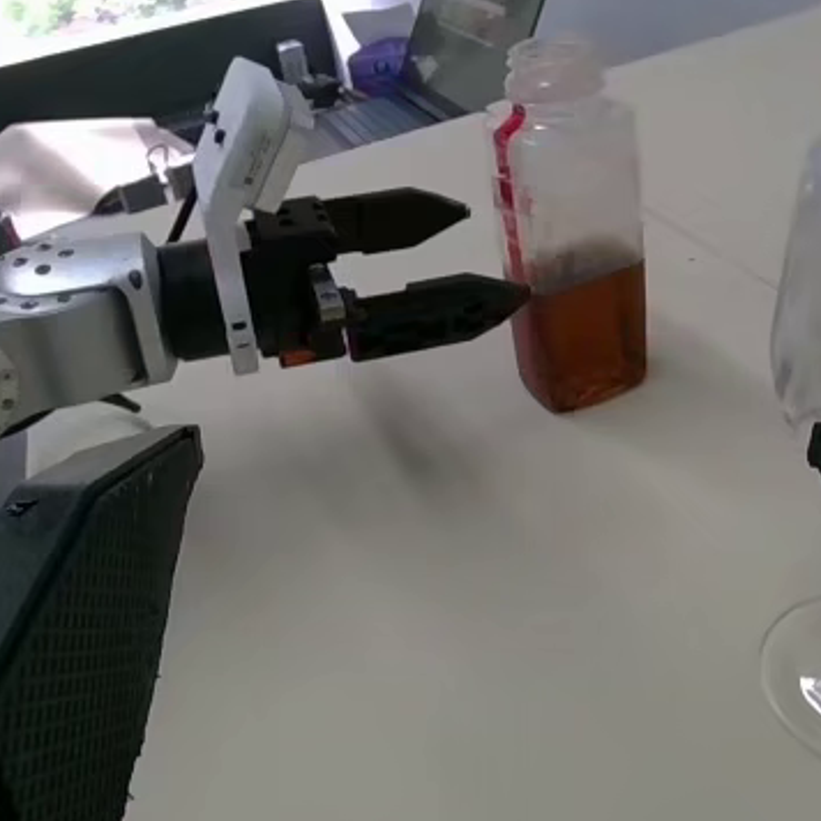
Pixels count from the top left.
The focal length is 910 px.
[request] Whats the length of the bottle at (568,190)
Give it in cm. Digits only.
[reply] 15.5
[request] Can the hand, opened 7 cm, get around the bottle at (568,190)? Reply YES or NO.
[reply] YES
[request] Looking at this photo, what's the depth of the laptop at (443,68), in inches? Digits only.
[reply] 46.6
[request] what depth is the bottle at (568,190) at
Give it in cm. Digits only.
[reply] 34.6
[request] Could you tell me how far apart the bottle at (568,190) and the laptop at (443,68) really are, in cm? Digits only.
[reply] 89.9
